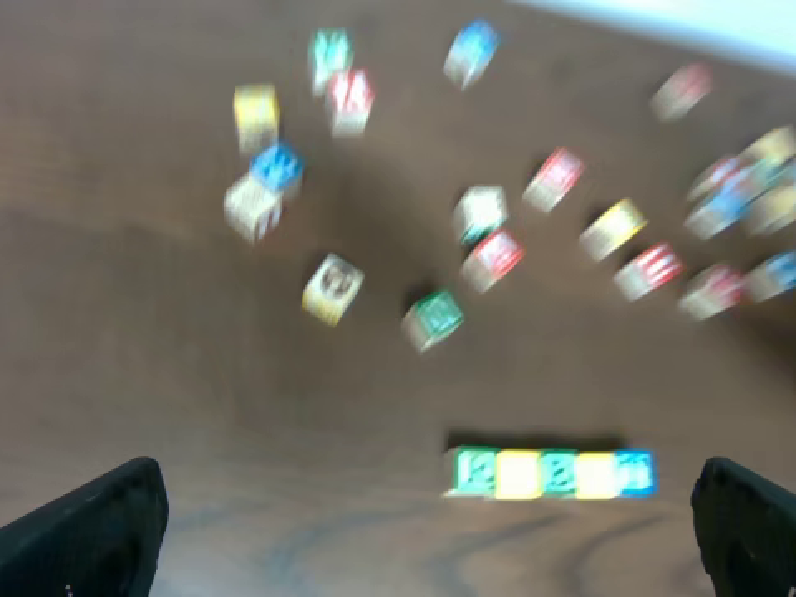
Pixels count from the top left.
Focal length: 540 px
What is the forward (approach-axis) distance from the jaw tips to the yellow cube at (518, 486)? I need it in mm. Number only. 202
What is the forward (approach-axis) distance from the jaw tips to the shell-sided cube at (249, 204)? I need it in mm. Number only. 307
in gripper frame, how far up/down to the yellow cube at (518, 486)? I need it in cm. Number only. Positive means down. 20.3
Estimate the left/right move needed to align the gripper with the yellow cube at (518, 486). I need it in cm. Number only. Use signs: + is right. 6.4
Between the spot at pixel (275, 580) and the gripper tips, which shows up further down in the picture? the spot at pixel (275, 580)
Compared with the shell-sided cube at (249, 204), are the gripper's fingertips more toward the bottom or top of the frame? bottom
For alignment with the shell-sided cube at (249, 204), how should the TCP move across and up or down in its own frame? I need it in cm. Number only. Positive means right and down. (-12.6, 3.8)
